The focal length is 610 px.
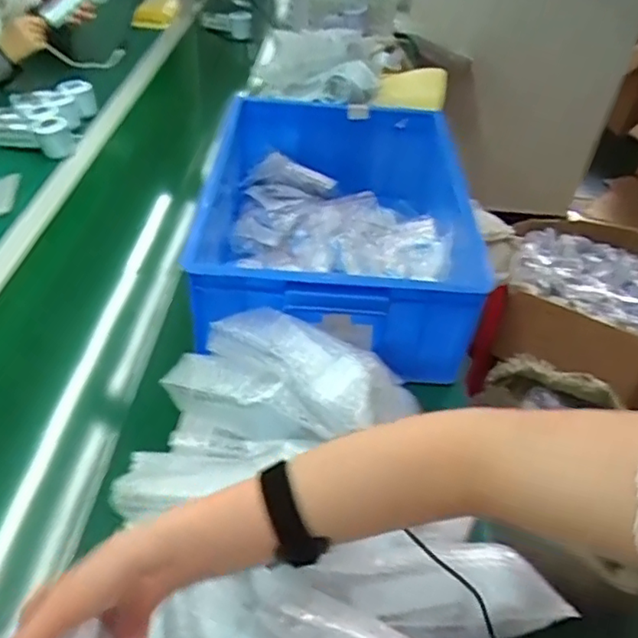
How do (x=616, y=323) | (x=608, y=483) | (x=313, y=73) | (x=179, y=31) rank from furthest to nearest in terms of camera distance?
(x=179, y=31) > (x=616, y=323) > (x=313, y=73) > (x=608, y=483)

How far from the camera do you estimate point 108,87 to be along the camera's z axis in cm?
150.2

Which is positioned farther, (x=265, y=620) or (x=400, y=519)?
(x=265, y=620)

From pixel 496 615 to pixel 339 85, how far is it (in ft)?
2.658

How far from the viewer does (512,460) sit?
0.340 m

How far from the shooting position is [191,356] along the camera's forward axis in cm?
68.2

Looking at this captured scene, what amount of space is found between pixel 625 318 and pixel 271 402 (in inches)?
45.27

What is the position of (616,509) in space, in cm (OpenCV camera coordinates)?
(15.8, 10.1, 32.4)

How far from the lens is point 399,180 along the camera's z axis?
996mm

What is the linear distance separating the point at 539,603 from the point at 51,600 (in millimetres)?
383

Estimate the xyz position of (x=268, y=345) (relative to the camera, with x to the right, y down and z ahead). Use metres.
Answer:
(-0.049, 0.026, 0.597)

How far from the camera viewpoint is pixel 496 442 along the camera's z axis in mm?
340

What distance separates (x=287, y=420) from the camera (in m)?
0.575

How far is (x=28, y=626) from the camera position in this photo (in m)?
0.348

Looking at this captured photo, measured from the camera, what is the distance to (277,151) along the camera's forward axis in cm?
98.9

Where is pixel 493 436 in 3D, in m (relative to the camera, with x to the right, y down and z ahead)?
(0.097, 0.065, 0.340)

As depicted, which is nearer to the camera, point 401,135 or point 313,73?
point 401,135

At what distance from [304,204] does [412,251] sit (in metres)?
0.205

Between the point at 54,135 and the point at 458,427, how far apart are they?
0.996m

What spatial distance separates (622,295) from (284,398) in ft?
3.937

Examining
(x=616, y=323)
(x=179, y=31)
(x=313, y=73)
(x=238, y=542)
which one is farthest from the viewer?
(x=179, y=31)

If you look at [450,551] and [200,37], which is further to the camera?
[200,37]

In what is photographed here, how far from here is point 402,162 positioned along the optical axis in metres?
0.979
